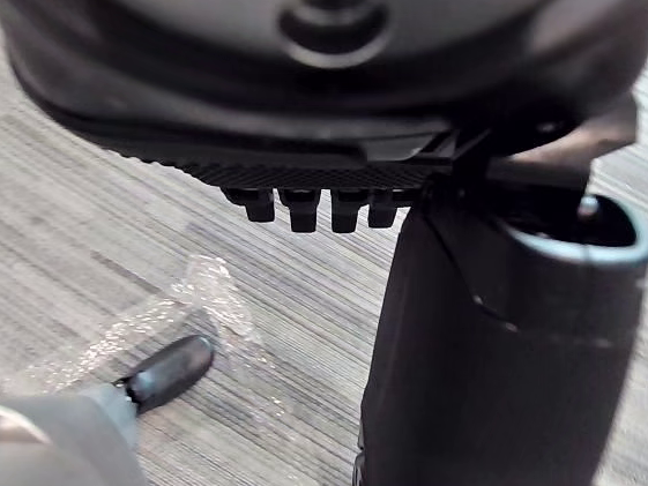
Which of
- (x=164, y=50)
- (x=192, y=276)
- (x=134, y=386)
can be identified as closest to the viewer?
(x=164, y=50)

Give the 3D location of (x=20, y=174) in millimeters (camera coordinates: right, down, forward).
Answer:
(-538, -120, 615)

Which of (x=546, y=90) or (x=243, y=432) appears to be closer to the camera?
(x=546, y=90)

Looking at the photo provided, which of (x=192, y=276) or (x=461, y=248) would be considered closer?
(x=461, y=248)

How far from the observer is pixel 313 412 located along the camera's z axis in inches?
21.90

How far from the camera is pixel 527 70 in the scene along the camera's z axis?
39mm

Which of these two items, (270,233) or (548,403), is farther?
(270,233)

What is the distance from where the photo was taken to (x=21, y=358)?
551 millimetres

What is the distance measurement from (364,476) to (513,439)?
0.180 feet

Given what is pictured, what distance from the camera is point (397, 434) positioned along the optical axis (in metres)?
0.06

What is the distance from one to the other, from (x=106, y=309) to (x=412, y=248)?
642 millimetres

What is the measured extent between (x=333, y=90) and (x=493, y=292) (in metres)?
0.03

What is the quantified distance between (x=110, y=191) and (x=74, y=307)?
0.21 metres

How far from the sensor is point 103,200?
0.61 meters

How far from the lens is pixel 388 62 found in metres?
0.04

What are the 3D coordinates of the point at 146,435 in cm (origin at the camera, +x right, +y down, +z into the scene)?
(-27.8, 30.2, 53.7)

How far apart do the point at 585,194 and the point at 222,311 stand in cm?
58.3

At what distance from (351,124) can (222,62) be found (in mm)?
17

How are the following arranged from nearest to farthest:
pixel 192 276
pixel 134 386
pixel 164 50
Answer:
pixel 164 50 < pixel 134 386 < pixel 192 276

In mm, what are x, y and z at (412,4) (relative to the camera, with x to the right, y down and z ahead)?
(9, -25, 36)

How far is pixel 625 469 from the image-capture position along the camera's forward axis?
56.1 cm

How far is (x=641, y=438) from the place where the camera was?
574 mm

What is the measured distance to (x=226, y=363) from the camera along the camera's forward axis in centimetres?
56.4
